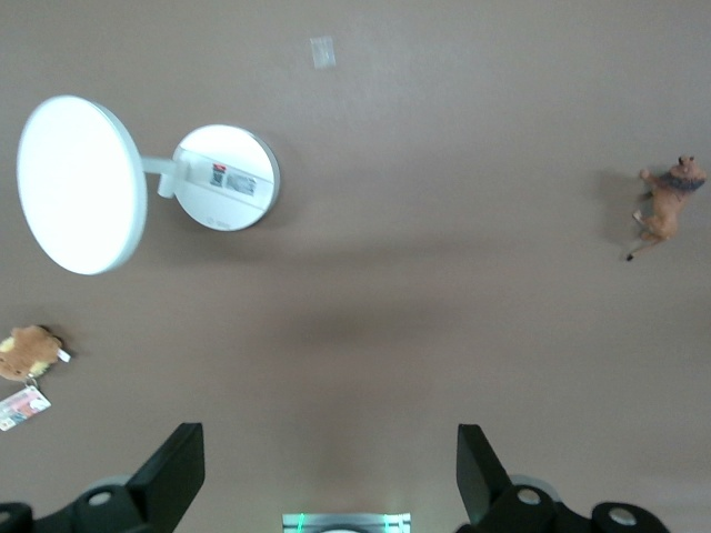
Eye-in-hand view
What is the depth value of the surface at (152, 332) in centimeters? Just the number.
57.4
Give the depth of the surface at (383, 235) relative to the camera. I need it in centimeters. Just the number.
53.5
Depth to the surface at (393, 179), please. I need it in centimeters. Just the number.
51.6
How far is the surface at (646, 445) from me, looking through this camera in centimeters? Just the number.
61.1
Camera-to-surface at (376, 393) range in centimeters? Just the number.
59.4
